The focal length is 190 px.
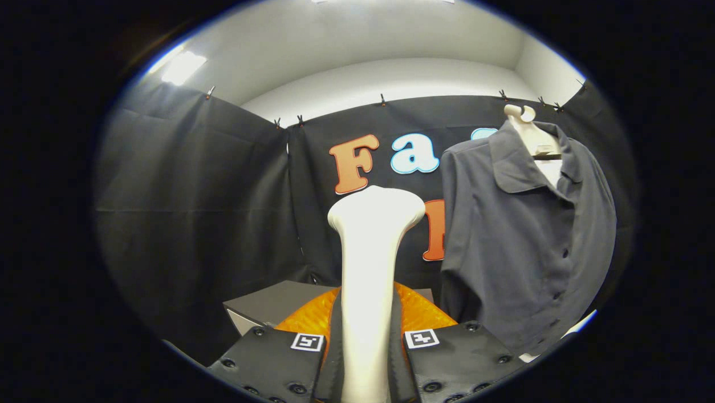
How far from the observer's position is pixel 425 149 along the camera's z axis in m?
0.86

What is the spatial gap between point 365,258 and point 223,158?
0.85 m

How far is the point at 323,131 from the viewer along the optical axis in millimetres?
1071

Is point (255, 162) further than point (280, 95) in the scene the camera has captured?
No

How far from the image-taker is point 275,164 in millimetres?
981

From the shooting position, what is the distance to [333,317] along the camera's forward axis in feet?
0.28

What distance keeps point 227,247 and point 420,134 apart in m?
1.09

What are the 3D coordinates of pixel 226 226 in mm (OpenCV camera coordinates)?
(-551, 114, 635)

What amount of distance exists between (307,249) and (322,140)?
74.7 cm

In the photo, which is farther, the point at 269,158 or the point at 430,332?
the point at 269,158

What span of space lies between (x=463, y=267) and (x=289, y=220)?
95.2 centimetres

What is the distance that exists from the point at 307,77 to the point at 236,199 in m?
2.07

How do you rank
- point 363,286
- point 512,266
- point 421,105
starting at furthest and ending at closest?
point 421,105 > point 512,266 > point 363,286

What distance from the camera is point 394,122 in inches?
36.62

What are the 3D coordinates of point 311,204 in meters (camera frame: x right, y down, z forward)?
(-0.267, 0.016, 1.051)

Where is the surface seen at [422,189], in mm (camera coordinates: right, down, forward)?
(308, -65, 845)

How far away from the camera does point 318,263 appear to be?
1.02 meters

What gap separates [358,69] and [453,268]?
7.414 ft

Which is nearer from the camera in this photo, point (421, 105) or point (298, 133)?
point (421, 105)

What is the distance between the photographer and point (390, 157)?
0.92 metres

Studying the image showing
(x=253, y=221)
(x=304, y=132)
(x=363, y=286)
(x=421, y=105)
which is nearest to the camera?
(x=363, y=286)

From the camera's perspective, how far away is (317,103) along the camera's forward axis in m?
1.64

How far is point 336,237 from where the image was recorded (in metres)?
1.02
